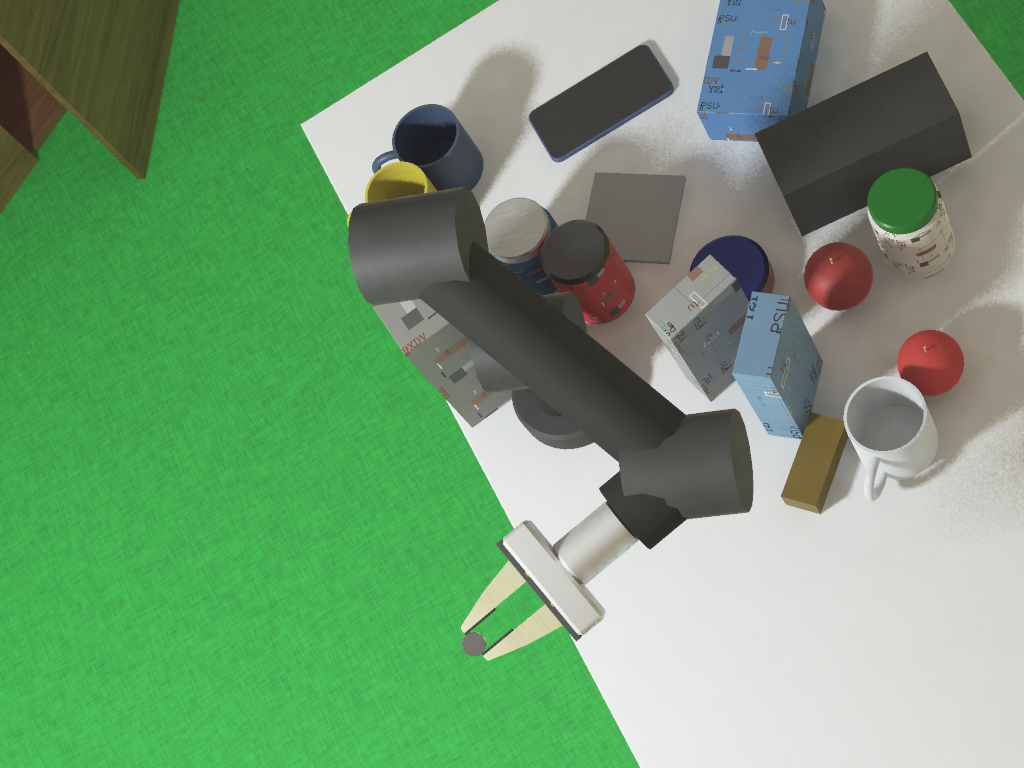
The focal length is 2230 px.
camera distance pixel [325, 178] minus the box at [777, 365]: 5ft
camera range to the jar at [521, 240]: 8ft
the box at [777, 365]–the jar at [521, 240] distance: 1ft
nearer to lens (pixel [931, 271] / pixel [548, 314]): pixel [548, 314]
pixel [499, 235] camera distance: 8ft
pixel [611, 238] distance from lens: 8ft
